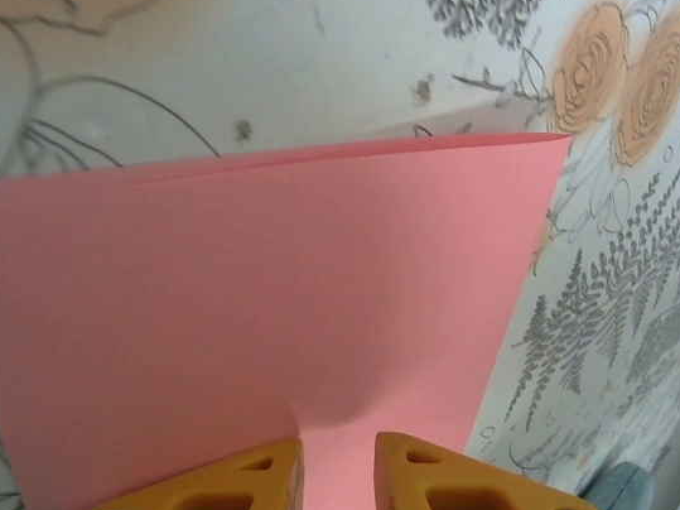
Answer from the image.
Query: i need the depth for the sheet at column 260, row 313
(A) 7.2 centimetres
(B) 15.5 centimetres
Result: (A)
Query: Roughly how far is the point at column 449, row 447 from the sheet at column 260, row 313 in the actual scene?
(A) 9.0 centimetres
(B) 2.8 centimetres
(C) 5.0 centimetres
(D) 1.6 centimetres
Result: (A)
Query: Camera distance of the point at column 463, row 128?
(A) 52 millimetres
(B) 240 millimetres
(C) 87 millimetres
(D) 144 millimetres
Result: (C)
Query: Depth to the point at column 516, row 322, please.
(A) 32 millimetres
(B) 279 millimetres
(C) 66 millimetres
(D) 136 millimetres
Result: (D)
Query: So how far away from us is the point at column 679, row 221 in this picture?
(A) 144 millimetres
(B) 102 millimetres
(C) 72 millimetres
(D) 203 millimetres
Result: (D)
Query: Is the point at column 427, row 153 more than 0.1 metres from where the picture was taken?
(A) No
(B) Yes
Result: (A)
